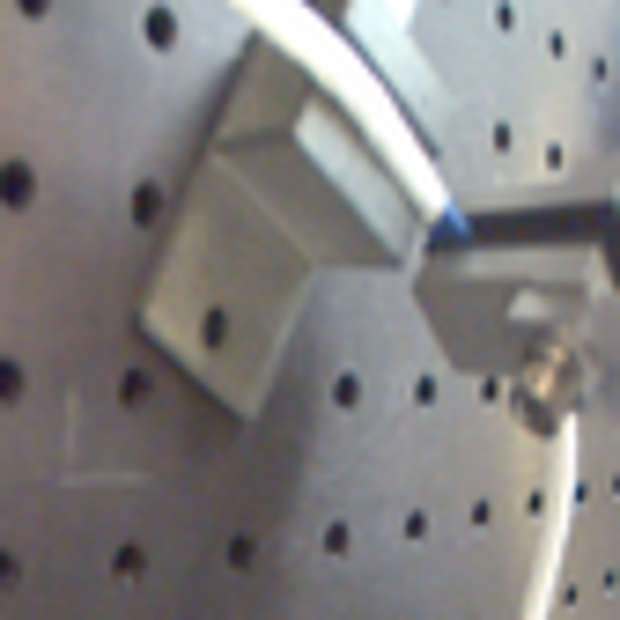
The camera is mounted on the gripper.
3D distance between the fixture bracket at [247, 254] and the point at [195, 520]: 3.9 cm
range to the point at [77, 84]: 12.7 cm
the point at [335, 542] camera depth: 17.3 cm
camera-to-fixture bracket at [247, 254] distance: 14.6 cm
distance from camera to the point at [247, 77]: 14.3 cm
range to the point at [151, 107]: 13.6 cm
camera depth of the point at [321, 188]: 13.0 cm
